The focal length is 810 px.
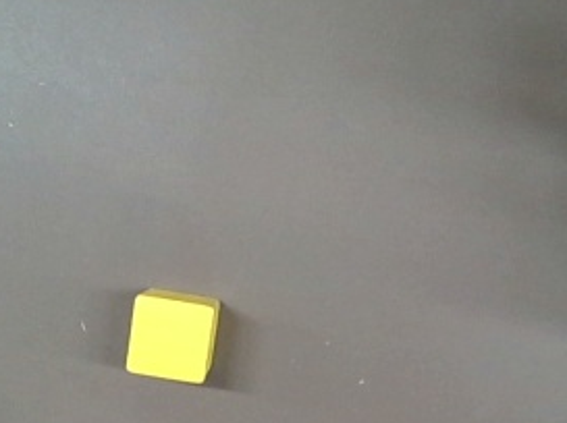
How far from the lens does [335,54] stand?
0.540m

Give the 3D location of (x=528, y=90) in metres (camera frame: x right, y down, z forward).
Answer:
(0.159, -0.078, 0.535)

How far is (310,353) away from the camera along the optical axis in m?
0.542

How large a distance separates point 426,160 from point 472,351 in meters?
0.132

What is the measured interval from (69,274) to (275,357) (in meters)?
0.152

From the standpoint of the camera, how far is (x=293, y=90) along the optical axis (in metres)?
0.541

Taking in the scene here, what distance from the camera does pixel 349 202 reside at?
1.773 feet

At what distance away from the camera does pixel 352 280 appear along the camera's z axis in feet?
1.774

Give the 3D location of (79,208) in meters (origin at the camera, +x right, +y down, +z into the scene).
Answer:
(-0.138, -0.001, 0.547)

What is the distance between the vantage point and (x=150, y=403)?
0.547 meters

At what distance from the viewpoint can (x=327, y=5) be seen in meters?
0.540

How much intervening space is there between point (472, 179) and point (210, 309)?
0.632 feet

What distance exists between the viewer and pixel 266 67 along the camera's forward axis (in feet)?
1.777

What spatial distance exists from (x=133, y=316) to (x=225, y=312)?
7.2cm

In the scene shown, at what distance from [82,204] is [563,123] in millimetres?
323

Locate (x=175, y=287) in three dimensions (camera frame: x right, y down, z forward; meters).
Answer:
(-0.073, 0.052, 0.545)

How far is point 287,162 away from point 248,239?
0.188 feet

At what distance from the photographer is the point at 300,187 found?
1.776 ft
